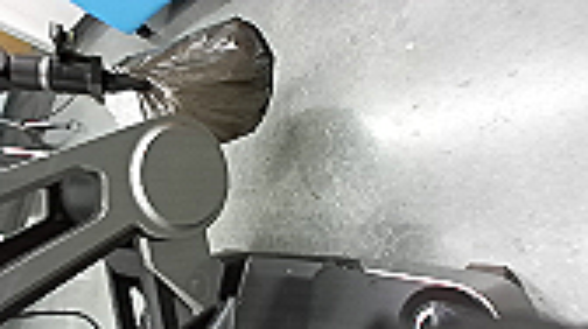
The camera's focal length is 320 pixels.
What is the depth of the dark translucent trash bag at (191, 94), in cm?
64.2
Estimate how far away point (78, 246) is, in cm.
26.9
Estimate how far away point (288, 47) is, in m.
1.042
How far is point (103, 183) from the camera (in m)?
0.289
